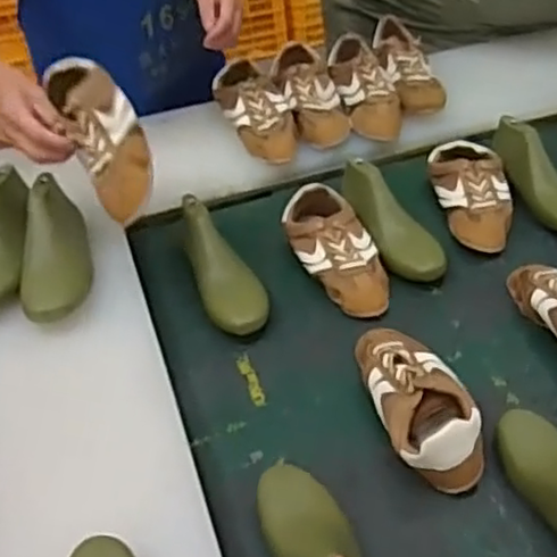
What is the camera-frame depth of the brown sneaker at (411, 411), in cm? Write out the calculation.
Opposite edges: (390, 328), (464, 493)
True size across the line of sight ≈ 20.1 cm
Size in pixels = sqrt((464 - 390)^2 + (493 - 328)^2) = 181 px
Focal length ≈ 750 px
Distance = focal length * true size / size in pixels = 750 * 20.1 / 181 = 83.3 cm
